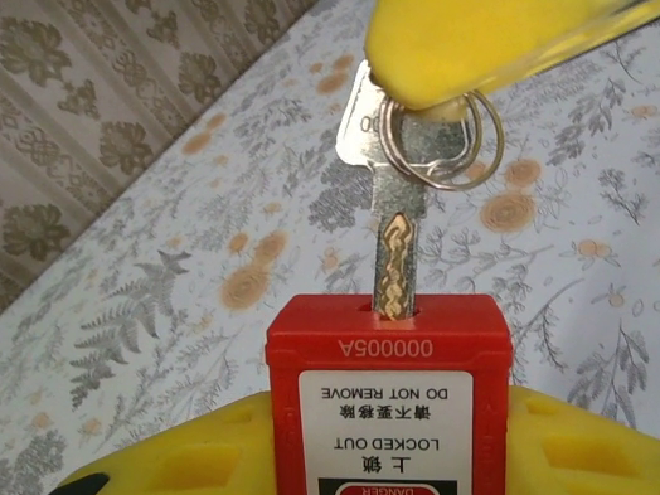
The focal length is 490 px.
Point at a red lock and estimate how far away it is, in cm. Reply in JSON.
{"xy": [391, 407], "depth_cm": 7.6}
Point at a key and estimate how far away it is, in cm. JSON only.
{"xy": [441, 145], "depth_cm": 8.5}
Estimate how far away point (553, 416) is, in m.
0.077
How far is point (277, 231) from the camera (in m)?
0.441
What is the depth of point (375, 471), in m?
0.078
